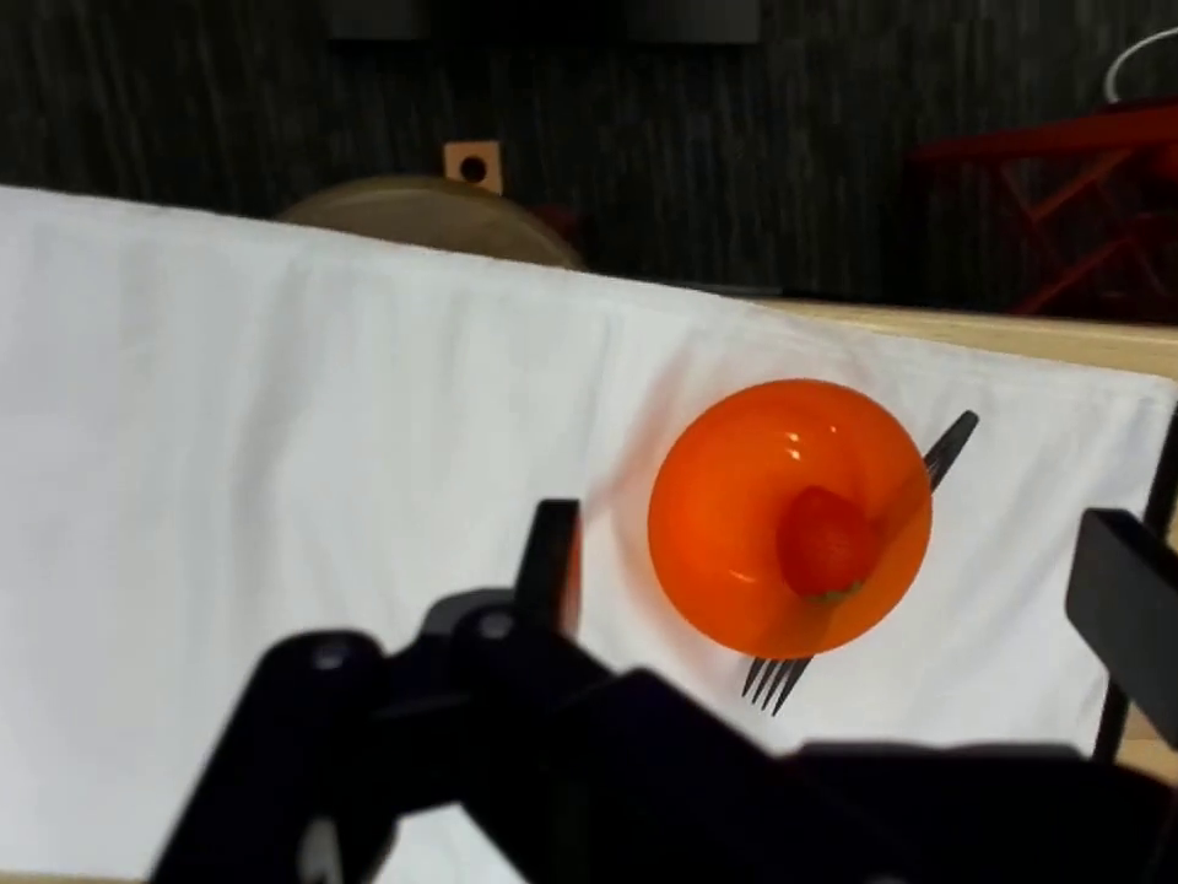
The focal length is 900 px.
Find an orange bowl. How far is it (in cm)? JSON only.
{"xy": [740, 516], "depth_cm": 39.7}
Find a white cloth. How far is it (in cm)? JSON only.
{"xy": [372, 491], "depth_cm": 39.4}
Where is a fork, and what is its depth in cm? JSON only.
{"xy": [952, 447], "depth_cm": 41.7}
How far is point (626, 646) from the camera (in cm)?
41.9
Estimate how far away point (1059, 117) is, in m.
1.445
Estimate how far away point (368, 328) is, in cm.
38.2
